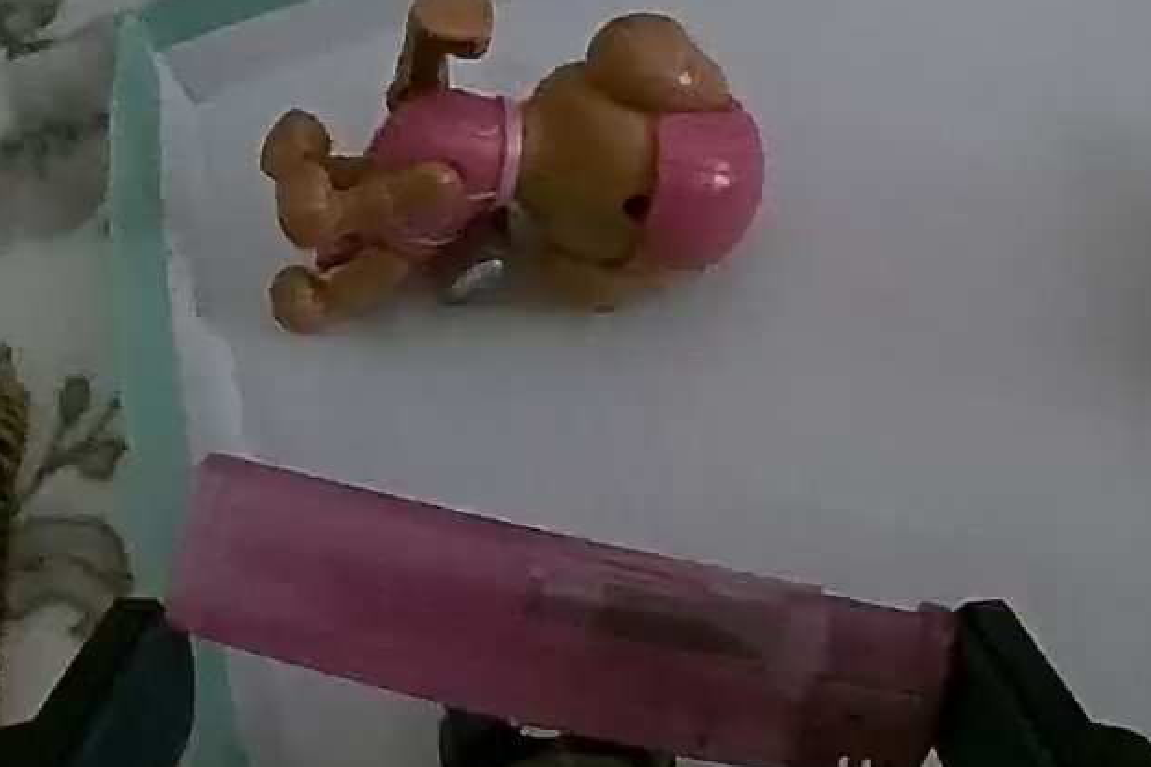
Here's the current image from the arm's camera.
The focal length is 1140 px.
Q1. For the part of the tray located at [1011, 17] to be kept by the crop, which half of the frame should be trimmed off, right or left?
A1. left

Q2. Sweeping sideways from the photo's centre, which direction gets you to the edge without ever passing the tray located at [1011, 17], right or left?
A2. left

